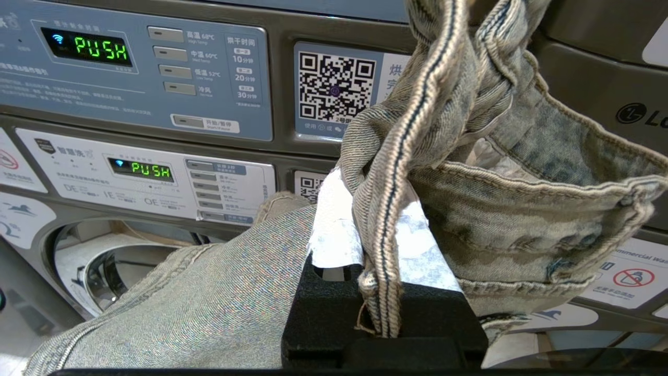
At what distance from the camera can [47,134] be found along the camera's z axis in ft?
1.153

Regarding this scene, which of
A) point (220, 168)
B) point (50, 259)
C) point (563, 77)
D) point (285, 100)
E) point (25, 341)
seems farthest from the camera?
point (25, 341)

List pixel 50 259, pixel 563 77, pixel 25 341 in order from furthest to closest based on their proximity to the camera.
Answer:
pixel 25 341
pixel 50 259
pixel 563 77

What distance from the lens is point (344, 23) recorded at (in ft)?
0.795

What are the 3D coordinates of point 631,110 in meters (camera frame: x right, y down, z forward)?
(0.214, -0.055, 0.240)

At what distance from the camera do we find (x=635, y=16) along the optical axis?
20.7 centimetres

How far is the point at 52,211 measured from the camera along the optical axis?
0.456 m

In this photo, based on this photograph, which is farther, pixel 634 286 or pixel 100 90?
pixel 634 286

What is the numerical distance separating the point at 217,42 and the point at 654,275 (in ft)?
1.558

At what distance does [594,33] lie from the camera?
219mm

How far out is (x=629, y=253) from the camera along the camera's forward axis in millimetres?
331

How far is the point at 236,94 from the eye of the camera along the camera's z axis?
288 millimetres

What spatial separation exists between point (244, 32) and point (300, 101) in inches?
2.72

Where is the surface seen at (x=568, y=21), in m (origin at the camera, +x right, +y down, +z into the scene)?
(0.157, -0.111, 0.223)

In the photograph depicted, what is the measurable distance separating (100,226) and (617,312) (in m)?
0.688

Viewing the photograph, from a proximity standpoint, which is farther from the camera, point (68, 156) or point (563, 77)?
point (68, 156)

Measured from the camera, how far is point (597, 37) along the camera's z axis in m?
0.219

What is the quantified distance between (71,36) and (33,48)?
4.3 cm

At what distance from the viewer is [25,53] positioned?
0.285m

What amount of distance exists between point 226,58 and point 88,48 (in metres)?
0.116

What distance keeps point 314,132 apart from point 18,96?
286 mm

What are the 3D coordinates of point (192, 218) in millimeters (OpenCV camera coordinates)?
(-176, 38, 418)

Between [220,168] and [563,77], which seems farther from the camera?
[220,168]
